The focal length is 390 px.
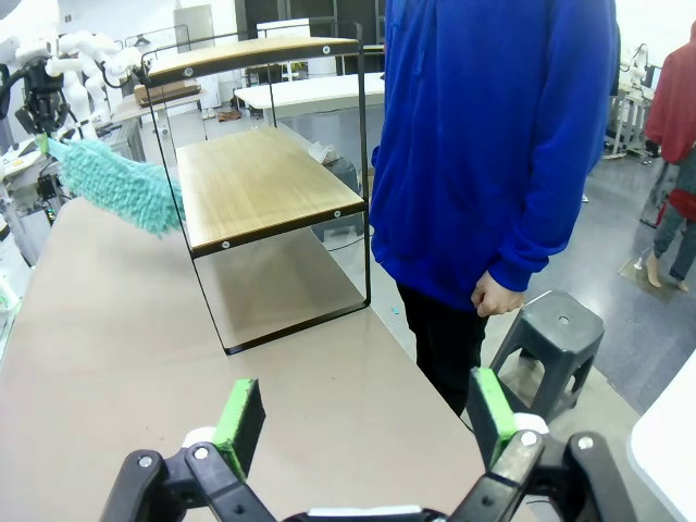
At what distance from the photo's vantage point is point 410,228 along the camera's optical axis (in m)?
0.67

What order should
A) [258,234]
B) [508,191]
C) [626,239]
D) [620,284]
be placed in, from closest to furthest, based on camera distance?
[258,234] → [508,191] → [620,284] → [626,239]

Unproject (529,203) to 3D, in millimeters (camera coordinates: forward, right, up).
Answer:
(498, 249, 95)

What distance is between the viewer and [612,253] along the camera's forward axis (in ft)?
6.80

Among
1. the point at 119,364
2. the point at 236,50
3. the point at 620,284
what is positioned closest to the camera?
the point at 236,50

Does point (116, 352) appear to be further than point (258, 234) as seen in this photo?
Yes

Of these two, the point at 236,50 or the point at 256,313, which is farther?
the point at 256,313

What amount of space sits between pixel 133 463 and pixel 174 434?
354 mm

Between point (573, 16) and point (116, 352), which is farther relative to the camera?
point (116, 352)

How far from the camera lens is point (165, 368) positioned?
0.46m

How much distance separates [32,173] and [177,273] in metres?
2.25

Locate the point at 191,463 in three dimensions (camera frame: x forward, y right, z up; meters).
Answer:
(0.091, -0.042, -0.051)

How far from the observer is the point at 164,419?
0.40m

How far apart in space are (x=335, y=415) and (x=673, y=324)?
206.5 cm

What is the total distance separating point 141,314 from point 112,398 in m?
0.16

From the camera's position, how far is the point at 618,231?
2.28m

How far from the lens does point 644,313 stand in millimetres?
1630

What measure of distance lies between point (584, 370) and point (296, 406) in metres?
1.18

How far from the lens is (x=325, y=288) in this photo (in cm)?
58.8

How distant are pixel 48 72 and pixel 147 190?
1.095 ft

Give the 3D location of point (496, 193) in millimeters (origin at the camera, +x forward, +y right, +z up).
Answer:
(529, 212, 114)

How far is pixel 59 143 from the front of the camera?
1.864ft

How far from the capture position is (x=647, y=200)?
242.8 centimetres
